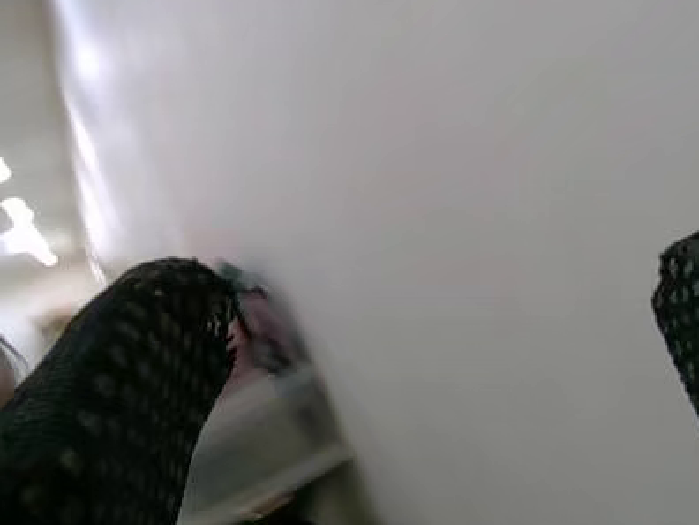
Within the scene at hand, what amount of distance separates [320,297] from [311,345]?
0.277 ft

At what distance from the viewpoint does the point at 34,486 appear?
6.2cm

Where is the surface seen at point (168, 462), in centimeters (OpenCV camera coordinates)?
(-2.0, 2.2, 8.0)

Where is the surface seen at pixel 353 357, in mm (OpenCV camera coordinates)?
(5, 114, 870)

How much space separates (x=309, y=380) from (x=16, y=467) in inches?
36.49

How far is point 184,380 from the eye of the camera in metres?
0.09

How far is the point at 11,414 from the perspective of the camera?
68 mm

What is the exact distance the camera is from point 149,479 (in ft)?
0.25

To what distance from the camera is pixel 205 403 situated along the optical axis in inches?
3.60

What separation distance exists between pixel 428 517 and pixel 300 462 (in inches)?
9.47

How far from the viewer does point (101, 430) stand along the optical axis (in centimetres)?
6.8

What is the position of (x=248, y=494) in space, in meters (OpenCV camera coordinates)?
(-0.143, 0.324, 1.018)

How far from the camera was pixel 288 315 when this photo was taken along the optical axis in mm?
968

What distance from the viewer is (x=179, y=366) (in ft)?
0.28

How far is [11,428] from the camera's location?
65mm
